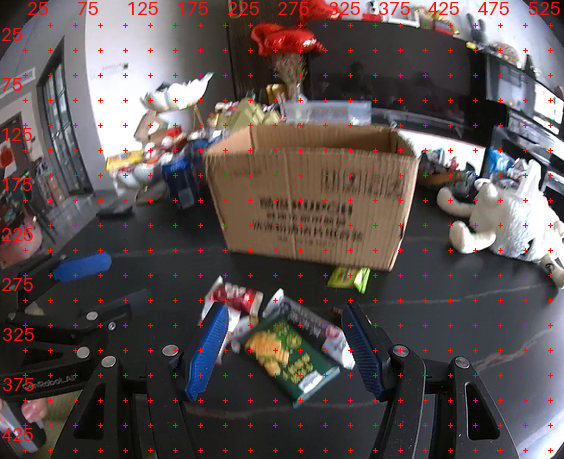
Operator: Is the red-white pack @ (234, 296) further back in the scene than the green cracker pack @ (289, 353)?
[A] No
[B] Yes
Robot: B
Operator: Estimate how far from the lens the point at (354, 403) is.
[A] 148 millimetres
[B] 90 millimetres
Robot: A
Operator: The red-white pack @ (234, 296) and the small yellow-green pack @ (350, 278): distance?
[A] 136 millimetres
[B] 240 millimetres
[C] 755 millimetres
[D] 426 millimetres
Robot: A
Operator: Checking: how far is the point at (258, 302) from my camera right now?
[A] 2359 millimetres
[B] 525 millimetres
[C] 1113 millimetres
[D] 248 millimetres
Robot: D
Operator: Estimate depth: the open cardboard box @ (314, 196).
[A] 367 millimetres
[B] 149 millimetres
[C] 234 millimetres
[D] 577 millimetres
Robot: C
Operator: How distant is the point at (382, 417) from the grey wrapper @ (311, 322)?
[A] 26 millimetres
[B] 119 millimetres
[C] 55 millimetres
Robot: B
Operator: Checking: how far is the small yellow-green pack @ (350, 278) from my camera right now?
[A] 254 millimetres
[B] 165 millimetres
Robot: A
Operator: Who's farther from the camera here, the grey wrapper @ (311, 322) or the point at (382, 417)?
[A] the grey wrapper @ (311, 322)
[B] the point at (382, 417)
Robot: A
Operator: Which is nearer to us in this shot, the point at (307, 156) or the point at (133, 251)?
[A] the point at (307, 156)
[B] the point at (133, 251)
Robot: A
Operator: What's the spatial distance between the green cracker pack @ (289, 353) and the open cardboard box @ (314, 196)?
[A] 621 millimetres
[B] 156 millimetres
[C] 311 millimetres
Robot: B
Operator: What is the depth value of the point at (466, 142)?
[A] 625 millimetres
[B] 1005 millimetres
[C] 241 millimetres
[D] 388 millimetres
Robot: B
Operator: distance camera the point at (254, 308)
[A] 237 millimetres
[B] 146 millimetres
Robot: A
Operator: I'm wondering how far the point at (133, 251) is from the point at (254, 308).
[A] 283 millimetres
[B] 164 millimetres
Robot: A
